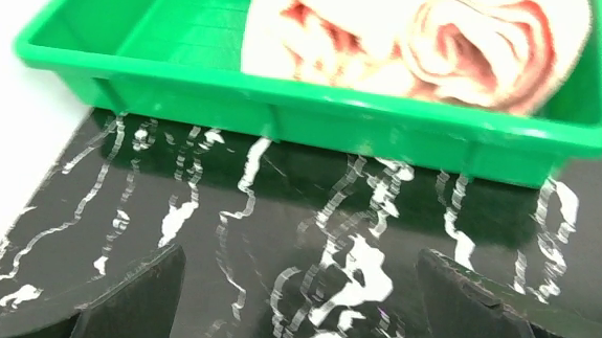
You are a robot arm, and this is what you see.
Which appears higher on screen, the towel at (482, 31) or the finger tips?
The towel at (482, 31).
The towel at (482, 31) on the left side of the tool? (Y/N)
N.
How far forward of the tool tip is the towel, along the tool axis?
0.127 meters.
